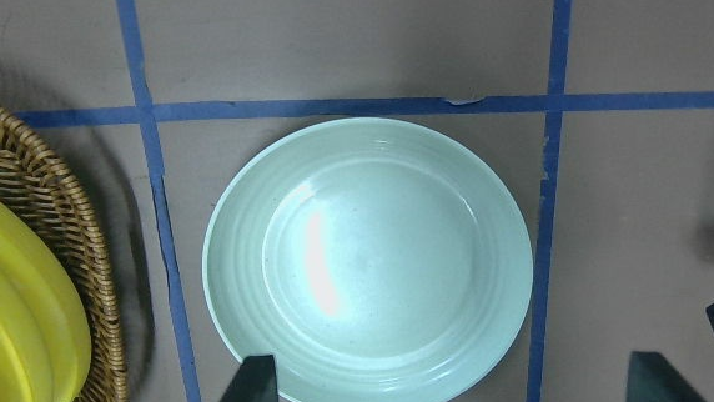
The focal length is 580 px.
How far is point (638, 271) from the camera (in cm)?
37.9
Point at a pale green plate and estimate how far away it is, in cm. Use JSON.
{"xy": [368, 266], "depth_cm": 36.7}
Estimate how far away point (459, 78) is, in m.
0.33
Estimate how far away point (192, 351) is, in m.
0.39
